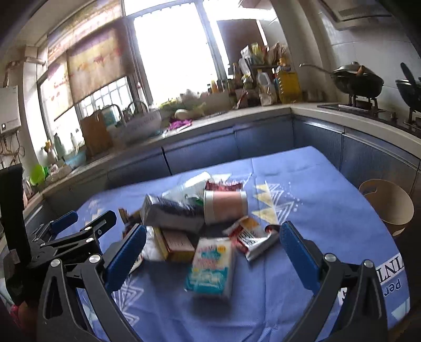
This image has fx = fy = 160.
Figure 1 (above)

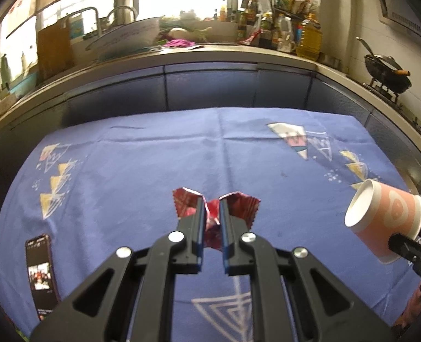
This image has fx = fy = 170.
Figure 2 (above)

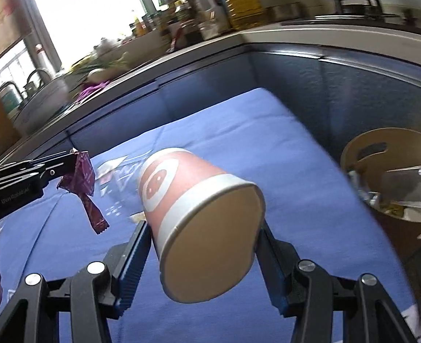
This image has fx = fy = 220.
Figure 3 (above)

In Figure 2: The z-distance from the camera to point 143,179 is 24.8 cm.
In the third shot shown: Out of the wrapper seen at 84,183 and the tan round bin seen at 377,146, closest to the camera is the wrapper.
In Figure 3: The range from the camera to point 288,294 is 6.6 cm.
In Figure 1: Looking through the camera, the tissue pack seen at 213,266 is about 21.5 cm away.
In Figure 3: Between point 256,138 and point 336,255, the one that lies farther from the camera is point 256,138.
